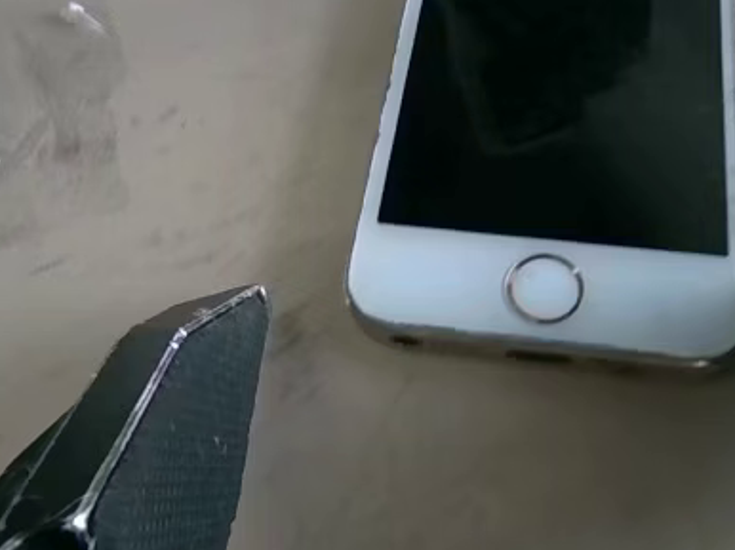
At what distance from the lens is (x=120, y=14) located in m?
0.140

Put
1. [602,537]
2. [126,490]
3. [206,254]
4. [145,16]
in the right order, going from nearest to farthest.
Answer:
[126,490]
[602,537]
[206,254]
[145,16]

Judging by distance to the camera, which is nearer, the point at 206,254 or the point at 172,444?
the point at 172,444

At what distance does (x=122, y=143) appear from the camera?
0.127 m

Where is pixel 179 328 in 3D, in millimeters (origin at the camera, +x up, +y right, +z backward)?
(-5, -19, -80)

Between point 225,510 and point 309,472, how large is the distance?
0.64 inches

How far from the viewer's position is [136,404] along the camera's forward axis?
0.069 meters

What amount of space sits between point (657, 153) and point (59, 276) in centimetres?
9.0

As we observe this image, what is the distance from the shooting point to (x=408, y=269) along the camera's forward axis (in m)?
0.102

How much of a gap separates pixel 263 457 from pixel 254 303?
0.021 meters

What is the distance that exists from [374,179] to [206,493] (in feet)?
0.161

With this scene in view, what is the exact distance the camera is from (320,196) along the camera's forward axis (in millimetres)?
117

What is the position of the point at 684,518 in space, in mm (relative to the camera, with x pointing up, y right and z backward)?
(-30, 39, -91)

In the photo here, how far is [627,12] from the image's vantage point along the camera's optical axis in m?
0.115

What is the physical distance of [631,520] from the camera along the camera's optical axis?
9.2 cm

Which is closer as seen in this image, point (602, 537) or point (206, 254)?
point (602, 537)

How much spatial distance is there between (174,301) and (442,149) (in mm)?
45

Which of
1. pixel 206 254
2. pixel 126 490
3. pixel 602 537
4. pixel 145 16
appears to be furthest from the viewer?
pixel 145 16

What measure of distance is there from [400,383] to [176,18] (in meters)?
0.080

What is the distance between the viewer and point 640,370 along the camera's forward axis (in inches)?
3.93

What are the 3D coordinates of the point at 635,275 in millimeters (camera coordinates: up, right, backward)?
(0, 36, -97)

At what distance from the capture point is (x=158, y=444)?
0.070 m

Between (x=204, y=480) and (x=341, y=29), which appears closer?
(x=204, y=480)
